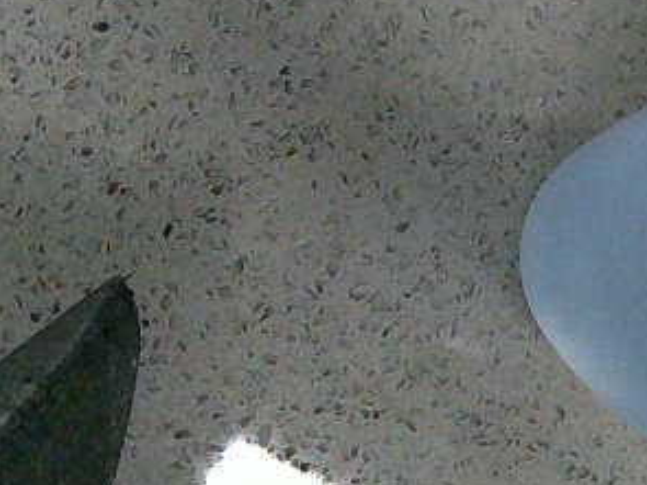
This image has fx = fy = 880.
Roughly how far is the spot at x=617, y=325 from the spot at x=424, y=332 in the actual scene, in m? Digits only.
0.062

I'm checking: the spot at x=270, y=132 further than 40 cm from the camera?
No.

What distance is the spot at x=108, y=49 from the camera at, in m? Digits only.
0.171

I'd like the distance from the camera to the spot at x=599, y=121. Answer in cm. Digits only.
19.3

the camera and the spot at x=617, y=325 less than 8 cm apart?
No.

